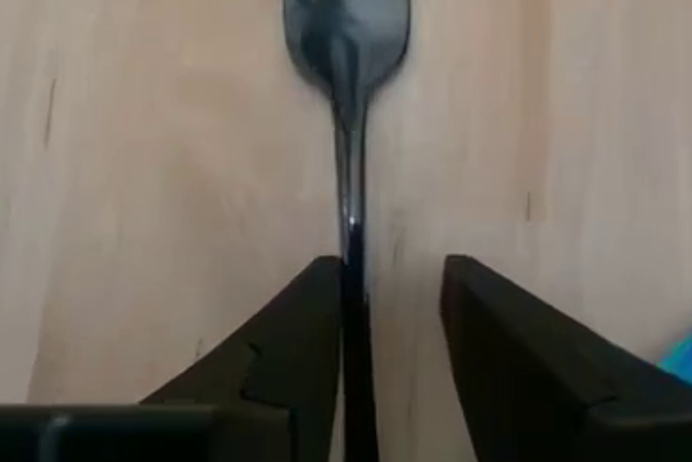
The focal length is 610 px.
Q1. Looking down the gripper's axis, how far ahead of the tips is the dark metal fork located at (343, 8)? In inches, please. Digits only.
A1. 0.4

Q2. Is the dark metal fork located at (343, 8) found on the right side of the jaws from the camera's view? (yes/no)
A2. no

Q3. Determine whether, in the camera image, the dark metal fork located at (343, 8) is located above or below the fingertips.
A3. above

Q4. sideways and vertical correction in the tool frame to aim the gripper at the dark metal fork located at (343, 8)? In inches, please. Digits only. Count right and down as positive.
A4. [-0.4, -1.8]

